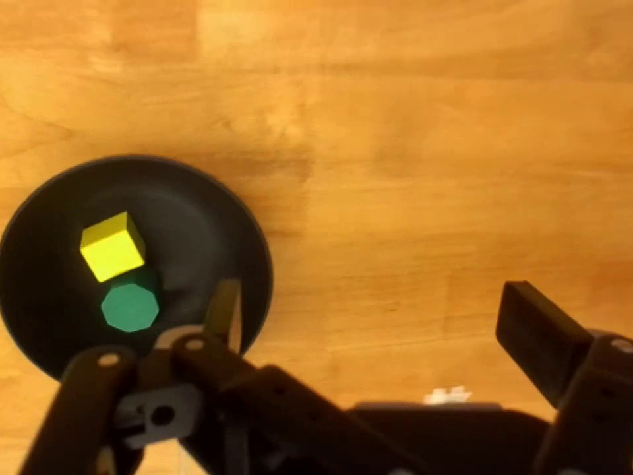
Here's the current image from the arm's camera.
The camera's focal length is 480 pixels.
Q: Looking at this photo, what's the depth of the spot at column 576, row 45, in mm?
A: Roughly 378 millimetres.
Q: Looking at this photo, what's the depth of the spot at column 310, row 80, in mm?
A: Roughly 341 millimetres.
Q: Looking at this photo, what's the depth of the yellow cube near column 116, row 253, in mm?
A: Roughly 312 millimetres.
Q: Looking at this photo, what's the depth of the green cube near column 130, row 308, in mm?
A: Roughly 334 millimetres.
Q: Looking at this photo, what's the depth of the spot at column 477, row 324, in mm?
A: Roughly 454 millimetres.
Q: Looking at this photo, what's the depth of the spot at column 74, row 419, in mm?
A: Roughly 85 millimetres.
